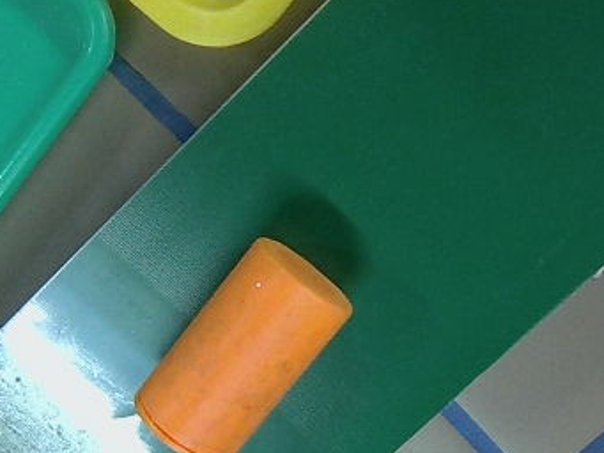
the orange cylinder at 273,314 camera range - 31 centimetres
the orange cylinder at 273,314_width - 5 centimetres
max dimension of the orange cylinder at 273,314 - 9 centimetres
